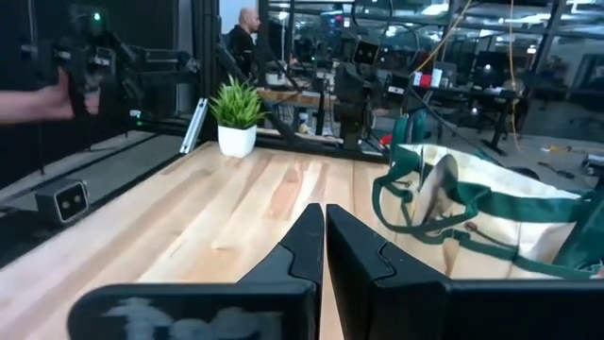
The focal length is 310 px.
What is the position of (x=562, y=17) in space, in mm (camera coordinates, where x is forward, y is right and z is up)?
(3892, 3365, 1932)

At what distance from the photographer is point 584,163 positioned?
370.9 centimetres

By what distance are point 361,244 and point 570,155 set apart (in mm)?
5498

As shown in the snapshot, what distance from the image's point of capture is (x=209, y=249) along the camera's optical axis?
1.240ft

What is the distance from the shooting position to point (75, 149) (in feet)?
9.356

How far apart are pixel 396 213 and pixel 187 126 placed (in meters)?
0.641

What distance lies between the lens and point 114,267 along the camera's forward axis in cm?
33.2

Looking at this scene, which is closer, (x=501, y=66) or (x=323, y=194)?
(x=323, y=194)

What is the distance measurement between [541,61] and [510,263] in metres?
5.134

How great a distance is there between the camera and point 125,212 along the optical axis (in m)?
0.437

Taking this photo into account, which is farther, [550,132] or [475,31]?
[550,132]

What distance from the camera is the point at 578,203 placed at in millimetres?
241

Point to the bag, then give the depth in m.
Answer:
(481, 212), 0.247 m

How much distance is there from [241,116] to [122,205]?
292 mm

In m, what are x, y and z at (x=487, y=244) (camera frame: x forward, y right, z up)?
(0.247, 0.152, -0.061)

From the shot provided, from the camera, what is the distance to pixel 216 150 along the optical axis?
0.722m

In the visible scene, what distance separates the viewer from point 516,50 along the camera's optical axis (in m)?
4.056

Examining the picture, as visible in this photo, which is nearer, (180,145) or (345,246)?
(345,246)
